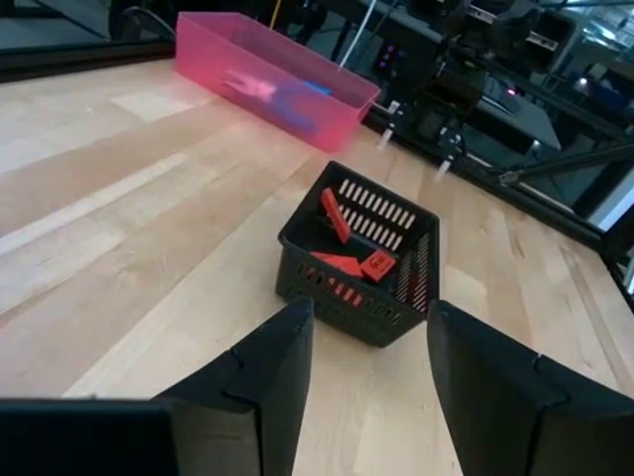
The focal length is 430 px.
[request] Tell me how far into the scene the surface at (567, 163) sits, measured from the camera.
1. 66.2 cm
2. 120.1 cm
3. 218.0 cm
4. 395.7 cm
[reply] 1.
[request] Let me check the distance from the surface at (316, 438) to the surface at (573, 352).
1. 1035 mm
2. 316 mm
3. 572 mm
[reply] 2.
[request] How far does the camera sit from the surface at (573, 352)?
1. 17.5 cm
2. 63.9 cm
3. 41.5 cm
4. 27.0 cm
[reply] 3.
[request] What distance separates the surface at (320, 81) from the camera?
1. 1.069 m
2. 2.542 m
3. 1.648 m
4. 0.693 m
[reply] 4.
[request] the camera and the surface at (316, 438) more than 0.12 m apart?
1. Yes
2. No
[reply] 1.
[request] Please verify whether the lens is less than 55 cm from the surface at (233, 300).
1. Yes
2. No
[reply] 1.
